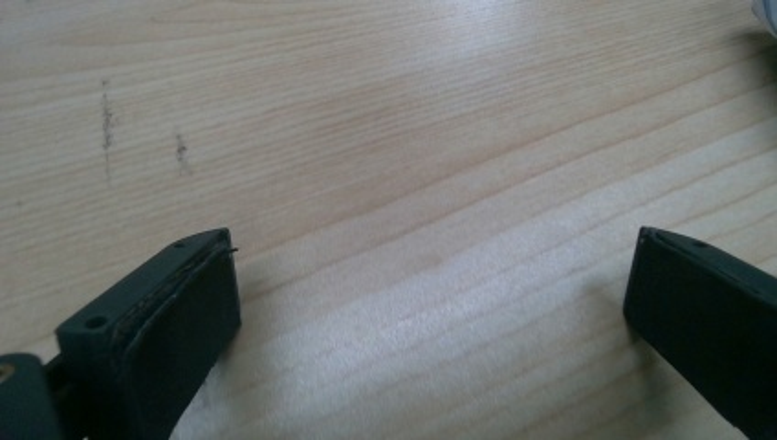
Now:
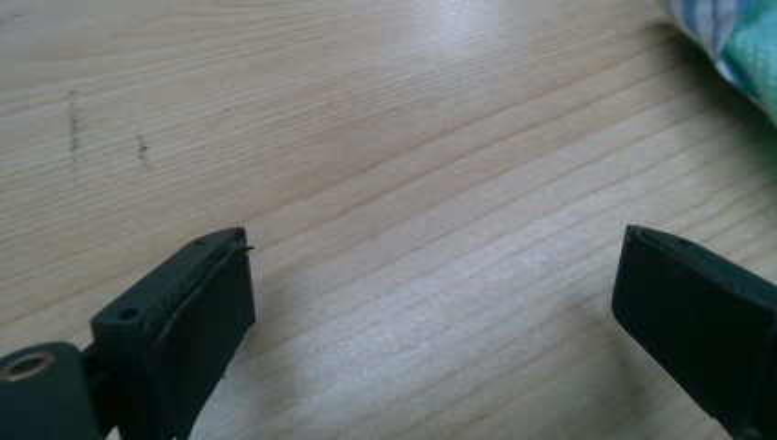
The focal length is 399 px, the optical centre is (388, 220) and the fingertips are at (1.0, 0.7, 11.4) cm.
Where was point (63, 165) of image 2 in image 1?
[95, 164]
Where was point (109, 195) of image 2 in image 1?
[144, 200]
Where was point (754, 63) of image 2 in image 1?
out of view
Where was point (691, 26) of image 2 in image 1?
out of view
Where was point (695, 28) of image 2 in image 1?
out of view
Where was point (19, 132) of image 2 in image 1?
[48, 125]
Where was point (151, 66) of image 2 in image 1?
[190, 58]
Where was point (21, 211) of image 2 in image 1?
[50, 213]
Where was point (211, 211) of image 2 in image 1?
[257, 224]
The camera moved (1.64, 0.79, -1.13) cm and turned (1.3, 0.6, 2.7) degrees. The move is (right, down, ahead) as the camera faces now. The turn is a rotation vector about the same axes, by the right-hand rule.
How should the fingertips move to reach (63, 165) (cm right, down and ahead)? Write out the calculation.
Same point in image 1: (95, 164)
Lens distortion: small
With the camera's turn undone = (95, 164) rotated by (-1.3, -0.6, -2.7) degrees = (87, 187)
Parallax in x = 87 - 63 = 24 px
Pixels from centre = 87 - 388 = -301 px
Depth = (focal length * move right - pixels from centre * move ahead) / parallax = (399 * 1.64 - (-301) * (-1.13)) / 24 = (654.36 - 340.13) / 24 = 314.23 / 24 = 13.1 cm
Right of the camera = (x - centre x) * depth / focal length = (63 - 388) * 13.1 / 399 = -10.7 cm
Down from the camera = (y - centre y) * depth / focal length = (165 - 220) * 13.1 / 399 = -1.8 cm
From the fingertips = (right, down, depth) - fingertips = (-10.7, -1.8, 13.1) - (1.0, 0.7, 11.4) = (-11.7, -2.5, 1.7) cm
If I closed now, would that point be between the fingertips? no
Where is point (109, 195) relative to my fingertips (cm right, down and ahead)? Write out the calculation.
Same point in image 1: (144, 200)
Lens distortion: small
With the camera's turn undone = (144, 200) rotated by (-1.3, -0.6, -2.7) degrees = (138, 221)
Parallax in x = 138 - 109 = 29 px
Pixels from centre = 138 - 388 = -250 px
Depth = (focal length * move right - pixels from centre * move ahead) / parallax = (399 * 1.64 - (-250) * (-1.13)) / 29 = (654.36 - 282.5) / 29 = 371.86 / 29 = 12.8 cm
Right of the camera = (x - centre x) * depth / focal length = (109 - 388) * 12.8 / 399 = -9.0 cm
Down from the camera = (y - centre y) * depth / focal length = (195 - 220) * 12.8 / 399 = -0.8 cm
From the fingertips = (right, down, depth) - fingertips = (-9.0, -0.8, 12.8) - (1.0, 0.7, 11.4) = (-10.0, -1.5, 1.4) cm
If I closed now, would that point be between the fingertips? no
